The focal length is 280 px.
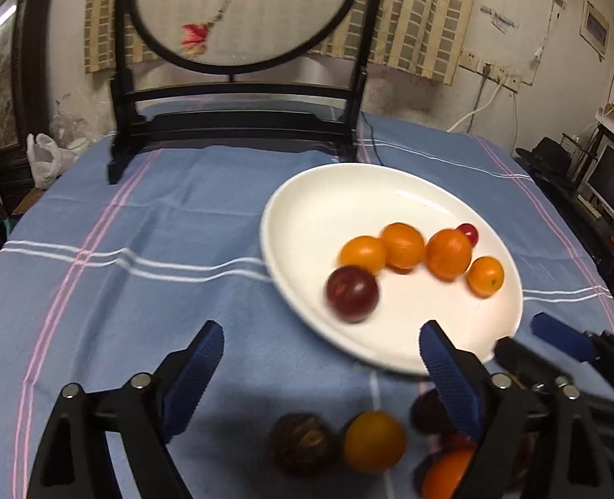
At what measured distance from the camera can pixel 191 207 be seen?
11.02 inches

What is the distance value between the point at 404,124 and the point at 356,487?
2.077 ft

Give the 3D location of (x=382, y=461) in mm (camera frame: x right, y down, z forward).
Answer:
(39, 114, 112)

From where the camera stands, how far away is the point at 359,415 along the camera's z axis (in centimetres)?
15.4

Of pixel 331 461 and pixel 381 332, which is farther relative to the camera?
pixel 381 332

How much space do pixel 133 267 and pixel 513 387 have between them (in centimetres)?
26.8

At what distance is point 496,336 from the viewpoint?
0.177m

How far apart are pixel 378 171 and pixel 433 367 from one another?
268 mm

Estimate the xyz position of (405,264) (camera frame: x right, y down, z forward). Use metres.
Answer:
(0.083, 0.013, 0.222)

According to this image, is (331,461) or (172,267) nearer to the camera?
(331,461)

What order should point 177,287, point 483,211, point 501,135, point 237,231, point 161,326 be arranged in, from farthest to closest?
point 501,135 > point 483,211 > point 237,231 > point 177,287 > point 161,326

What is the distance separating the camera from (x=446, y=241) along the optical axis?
222 mm

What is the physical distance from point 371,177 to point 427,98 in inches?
35.18

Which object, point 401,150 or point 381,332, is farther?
point 401,150

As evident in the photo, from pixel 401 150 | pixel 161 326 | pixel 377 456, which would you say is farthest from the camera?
pixel 401 150

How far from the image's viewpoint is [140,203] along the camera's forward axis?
27.5cm

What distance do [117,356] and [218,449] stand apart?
0.098 m

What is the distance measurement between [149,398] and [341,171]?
11.32 inches

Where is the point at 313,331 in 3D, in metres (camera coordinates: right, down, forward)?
(0.004, 0.059, 0.195)

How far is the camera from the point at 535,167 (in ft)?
2.772

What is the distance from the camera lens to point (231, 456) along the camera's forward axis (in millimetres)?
126

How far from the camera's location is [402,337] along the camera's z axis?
7.55 inches

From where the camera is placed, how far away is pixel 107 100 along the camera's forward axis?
835 mm
